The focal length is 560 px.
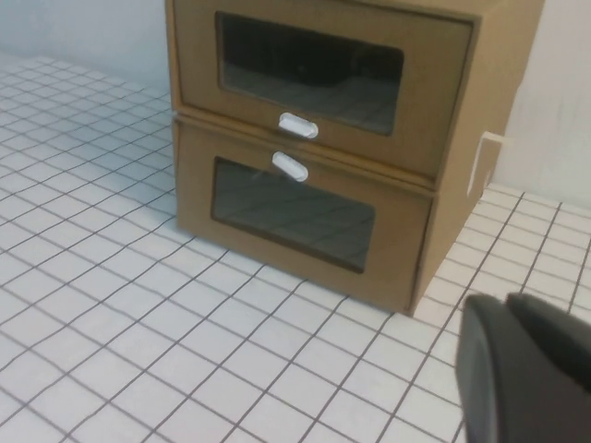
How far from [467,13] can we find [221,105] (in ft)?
0.81

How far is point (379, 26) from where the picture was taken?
1.408 ft

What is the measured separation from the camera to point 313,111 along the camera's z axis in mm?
500

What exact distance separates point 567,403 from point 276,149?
1.585 ft

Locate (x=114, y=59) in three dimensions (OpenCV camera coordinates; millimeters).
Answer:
(-338, -329, 1097)

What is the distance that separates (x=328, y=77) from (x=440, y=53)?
0.10 metres

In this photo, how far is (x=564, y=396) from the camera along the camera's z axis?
63 millimetres

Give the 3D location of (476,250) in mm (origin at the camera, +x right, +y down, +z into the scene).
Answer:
(219, 27, 652)

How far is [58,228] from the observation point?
64.7 centimetres

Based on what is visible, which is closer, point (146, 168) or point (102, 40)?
point (146, 168)

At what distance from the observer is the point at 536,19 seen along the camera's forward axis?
648 mm

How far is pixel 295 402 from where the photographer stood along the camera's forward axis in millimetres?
453

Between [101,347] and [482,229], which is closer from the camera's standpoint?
[101,347]

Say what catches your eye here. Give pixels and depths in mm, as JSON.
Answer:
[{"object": "shoe box", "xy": [309, 69], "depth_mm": 484}]

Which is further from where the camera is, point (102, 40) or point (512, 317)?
point (102, 40)

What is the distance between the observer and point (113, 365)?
1.567 ft

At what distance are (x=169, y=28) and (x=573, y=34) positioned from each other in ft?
1.55

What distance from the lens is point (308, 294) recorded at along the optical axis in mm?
566
